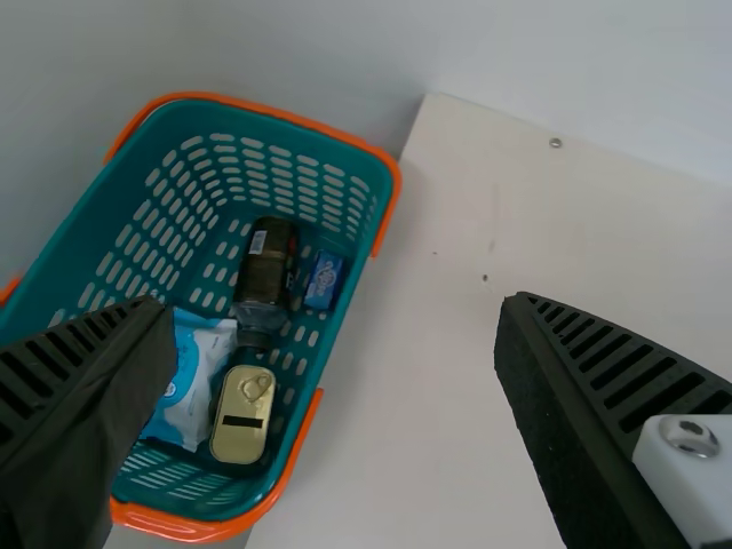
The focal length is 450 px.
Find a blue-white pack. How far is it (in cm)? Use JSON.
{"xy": [189, 383], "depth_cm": 47.5}
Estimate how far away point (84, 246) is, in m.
0.401
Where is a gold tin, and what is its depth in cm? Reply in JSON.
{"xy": [243, 414], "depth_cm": 47.5}
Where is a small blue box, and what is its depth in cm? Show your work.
Position in the image: (325, 281)
Edge pixels: (315, 309), (331, 254)
Size in pixels = √((331 − 315)² + (309 − 254)²) = 57 px
Actual size ≈ 7.7 cm
Distance from the camera = focal length × actual size ÷ size in pixels = 450 × 7.7 ÷ 57 = 60.8 cm
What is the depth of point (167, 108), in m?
0.447
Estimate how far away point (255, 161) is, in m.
0.536
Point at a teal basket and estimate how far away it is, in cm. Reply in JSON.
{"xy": [109, 201], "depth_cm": 41.3}
